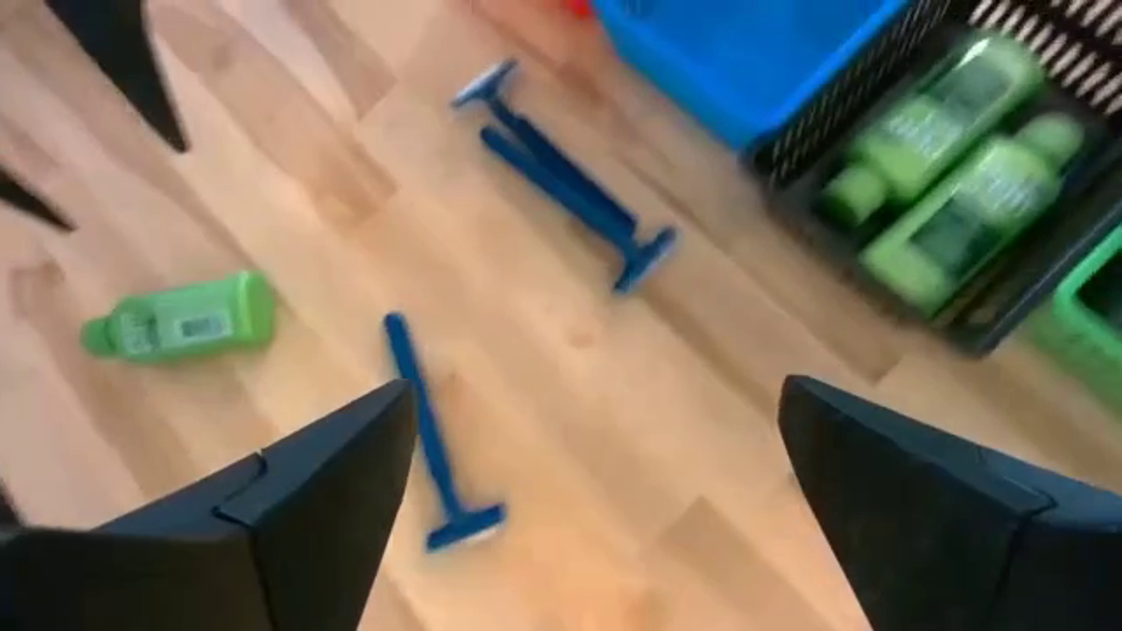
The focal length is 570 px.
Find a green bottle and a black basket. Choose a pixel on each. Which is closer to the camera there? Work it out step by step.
Green bottle: at (204, 318), depth ≈ 28.3 cm
Black basket: at (1070, 28), depth ≈ 24.5 cm
Comparison: 24.5 < 28.3
Answer: black basket
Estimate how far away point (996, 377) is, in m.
0.244
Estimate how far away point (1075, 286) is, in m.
0.194
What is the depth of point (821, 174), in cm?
26.7
